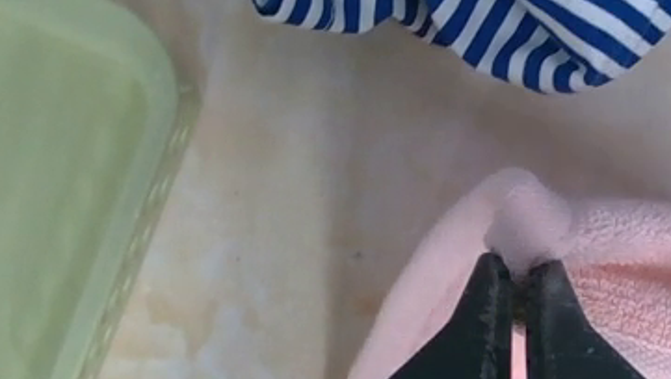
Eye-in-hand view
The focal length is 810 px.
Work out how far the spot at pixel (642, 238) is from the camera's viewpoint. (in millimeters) I'd estimate 193 mm.
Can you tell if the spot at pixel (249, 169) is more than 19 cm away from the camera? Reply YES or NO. YES
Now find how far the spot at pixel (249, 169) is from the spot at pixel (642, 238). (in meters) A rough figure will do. 0.12 m or so.
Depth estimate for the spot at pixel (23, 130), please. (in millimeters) Looks like 261 mm.
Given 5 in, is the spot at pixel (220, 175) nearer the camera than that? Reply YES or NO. NO
